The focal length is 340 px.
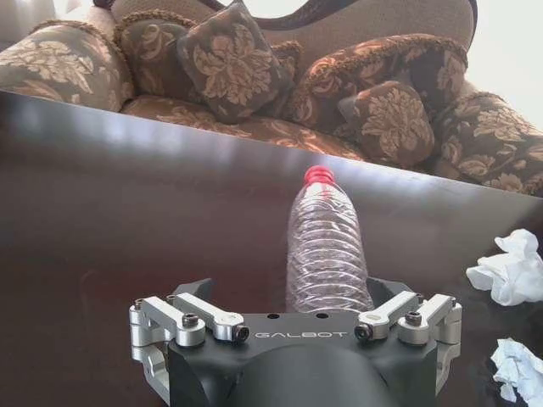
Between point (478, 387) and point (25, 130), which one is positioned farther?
point (25, 130)

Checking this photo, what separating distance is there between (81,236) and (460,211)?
17.87 inches

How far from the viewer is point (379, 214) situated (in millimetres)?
398

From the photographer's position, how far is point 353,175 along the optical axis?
45.5 centimetres

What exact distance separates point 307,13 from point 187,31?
561 millimetres

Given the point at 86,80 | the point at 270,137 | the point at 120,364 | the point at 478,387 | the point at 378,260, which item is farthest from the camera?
the point at 270,137

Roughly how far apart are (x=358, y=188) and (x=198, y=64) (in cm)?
94.9

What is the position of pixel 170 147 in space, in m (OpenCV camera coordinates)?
(-0.119, -0.069, 0.387)

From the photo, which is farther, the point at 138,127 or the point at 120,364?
the point at 138,127

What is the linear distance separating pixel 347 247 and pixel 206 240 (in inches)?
4.92

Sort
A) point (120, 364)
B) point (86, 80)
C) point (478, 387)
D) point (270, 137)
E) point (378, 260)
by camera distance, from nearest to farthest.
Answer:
1. point (120, 364)
2. point (478, 387)
3. point (378, 260)
4. point (86, 80)
5. point (270, 137)

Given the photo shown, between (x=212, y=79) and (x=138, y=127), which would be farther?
(x=212, y=79)

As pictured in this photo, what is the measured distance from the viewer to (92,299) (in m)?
0.231

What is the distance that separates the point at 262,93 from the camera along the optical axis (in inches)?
48.90

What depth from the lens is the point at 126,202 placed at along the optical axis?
30.6 centimetres

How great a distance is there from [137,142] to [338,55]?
3.961 ft

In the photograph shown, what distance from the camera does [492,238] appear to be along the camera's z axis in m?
0.427

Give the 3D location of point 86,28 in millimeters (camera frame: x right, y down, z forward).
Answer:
(-629, -602, 1120)

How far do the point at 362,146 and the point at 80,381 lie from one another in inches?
51.45

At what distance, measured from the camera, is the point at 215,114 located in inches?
48.99

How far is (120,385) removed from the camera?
0.195 meters

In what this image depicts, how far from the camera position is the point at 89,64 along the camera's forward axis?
1016 mm

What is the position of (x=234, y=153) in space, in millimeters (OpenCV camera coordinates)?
(-47, -65, 413)
